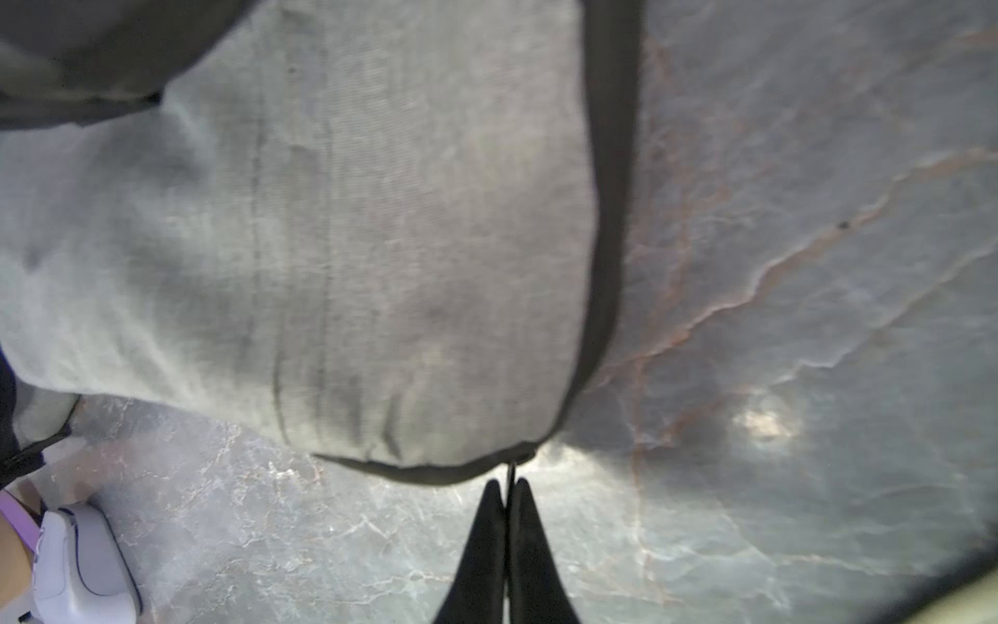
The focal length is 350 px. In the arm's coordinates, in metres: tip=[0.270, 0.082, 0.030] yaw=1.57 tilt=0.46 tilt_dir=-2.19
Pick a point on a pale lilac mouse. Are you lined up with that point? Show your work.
Pale lilac mouse: pixel (80, 567)
Going straight down, the gripper lands at: (524, 460)
Offset right in the picture ≈ -0.336 m
Offset up in the picture ≈ -0.158 m
Picture right, in the arm's axes = (cos(yaw), sin(yaw)) = (cos(1.57), sin(1.57)) = (0.001, 1.000)
Picture up, in the arm's axes = (-sin(yaw), cos(yaw)) = (-1.000, 0.001)
Move = offset right * picture right + offset up * picture up = -0.336 * (0.001, 1.000) + (-0.158) * (-1.000, 0.001) = (0.158, -0.336) m
New position = tip + move = (0.270, 0.082) + (0.158, -0.336) = (0.428, -0.254) m
Length of the move = sqrt(0.158^2 + (-0.336)^2) = 0.371 m
Lined up (within 0.02 m)? 0.371 >= 0.02, so no
